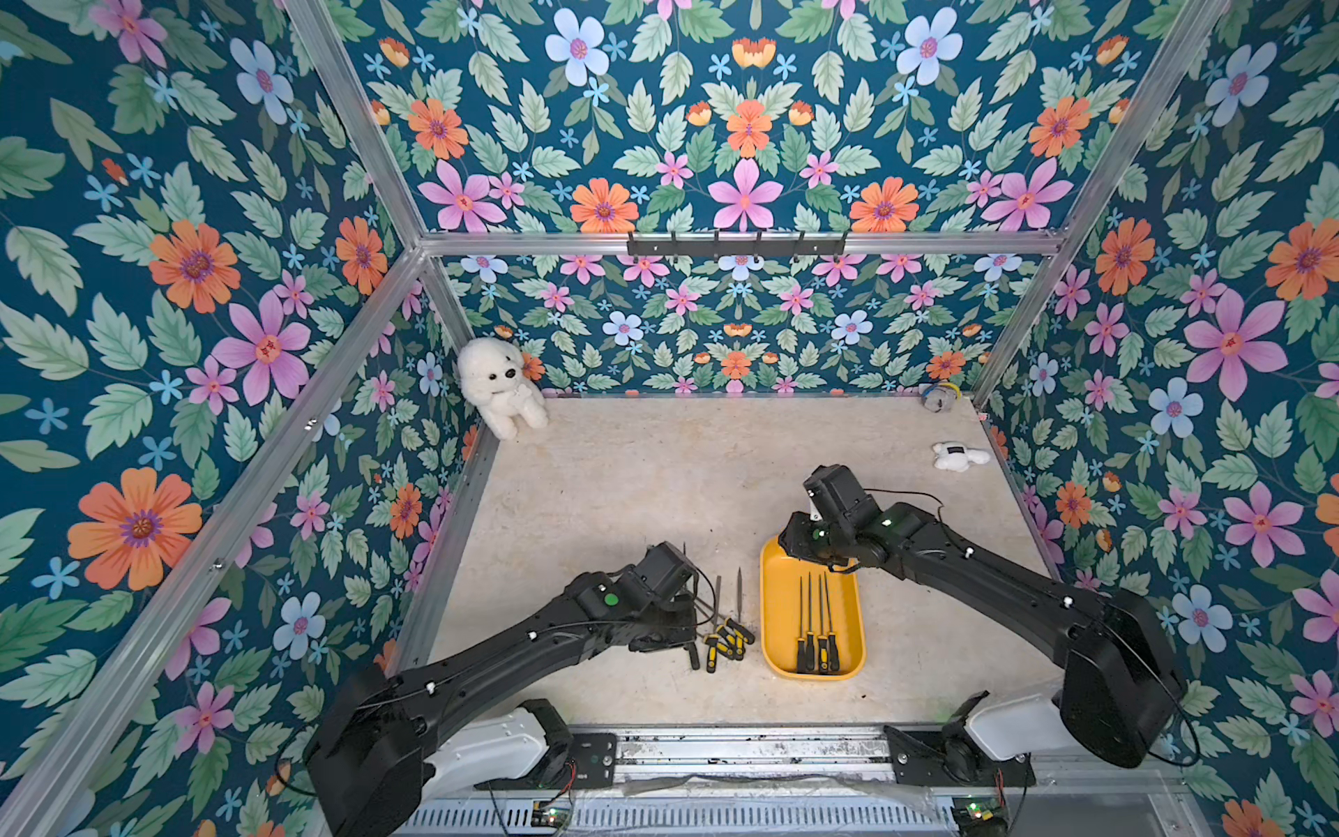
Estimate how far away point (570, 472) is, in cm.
110.1
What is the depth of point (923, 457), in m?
1.116
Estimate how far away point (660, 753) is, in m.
0.763
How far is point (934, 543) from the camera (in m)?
0.568
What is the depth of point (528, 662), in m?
0.493
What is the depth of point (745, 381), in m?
1.242
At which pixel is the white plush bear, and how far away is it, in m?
(504, 398), 1.088 m
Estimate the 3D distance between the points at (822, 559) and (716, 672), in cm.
26.2
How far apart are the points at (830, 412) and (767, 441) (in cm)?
18.3
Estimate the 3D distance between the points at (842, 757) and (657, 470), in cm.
61.5
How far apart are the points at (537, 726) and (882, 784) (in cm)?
49.4
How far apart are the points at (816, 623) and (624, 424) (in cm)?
59.9
